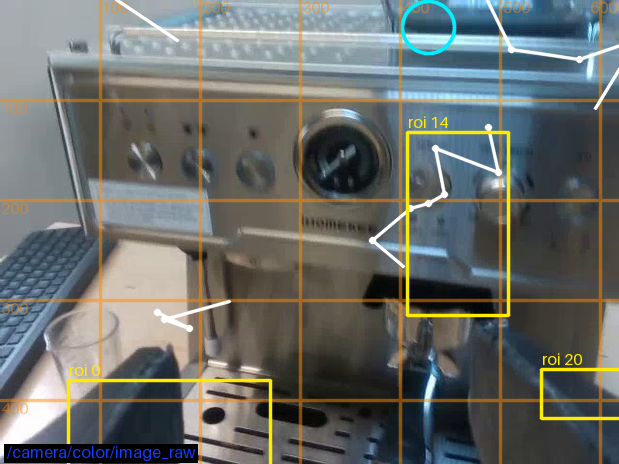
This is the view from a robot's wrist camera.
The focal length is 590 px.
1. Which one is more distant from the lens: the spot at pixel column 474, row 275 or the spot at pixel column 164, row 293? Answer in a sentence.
Out of the spot at pixel column 474, row 275 and the spot at pixel column 164, row 293, the one further from the camera is the spot at pixel column 164, row 293.
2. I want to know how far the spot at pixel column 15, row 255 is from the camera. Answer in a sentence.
The spot at pixel column 15, row 255 sits 772 millimeters from the camera.
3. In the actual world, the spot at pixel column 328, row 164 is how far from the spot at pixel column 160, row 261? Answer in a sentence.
From the spot at pixel column 328, row 164 to the spot at pixel column 160, row 261 it is 550 millimeters.
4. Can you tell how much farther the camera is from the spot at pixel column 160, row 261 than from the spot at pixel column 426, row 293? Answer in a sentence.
Subtracting the depth of the spot at pixel column 426, row 293 from that of the spot at pixel column 160, row 261 gives 436 millimeters.
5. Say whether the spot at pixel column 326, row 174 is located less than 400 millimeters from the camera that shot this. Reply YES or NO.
YES
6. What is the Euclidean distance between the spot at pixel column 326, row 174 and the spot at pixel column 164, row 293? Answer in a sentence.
Measured point to point, the spot at pixel column 326, row 174 and the spot at pixel column 164, row 293 are 477 millimeters apart.
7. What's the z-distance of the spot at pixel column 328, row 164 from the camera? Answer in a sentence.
As far as I can tell, the spot at pixel column 328, row 164 is 281 millimeters from the camera.
